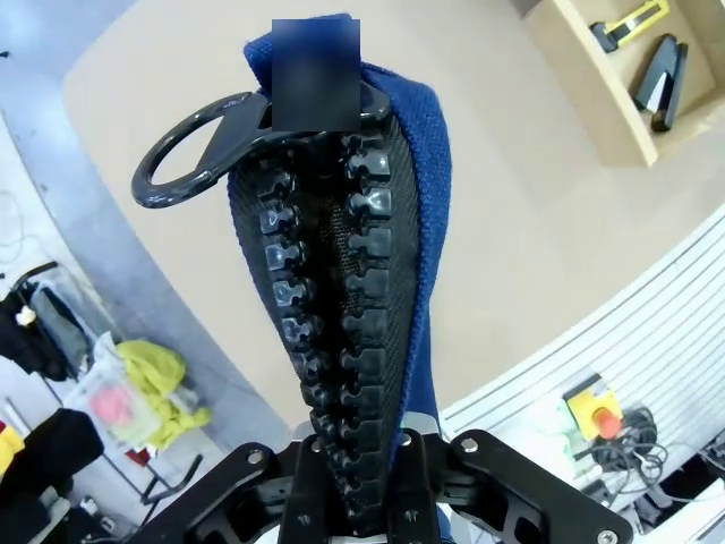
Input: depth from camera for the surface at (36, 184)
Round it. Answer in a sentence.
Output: It's 135 cm away.
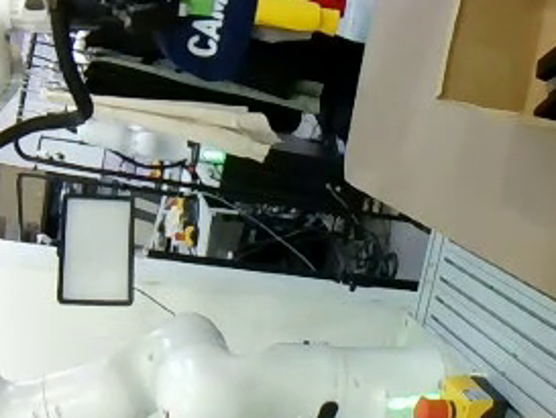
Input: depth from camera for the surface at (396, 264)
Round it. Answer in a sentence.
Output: It's 312 cm away.
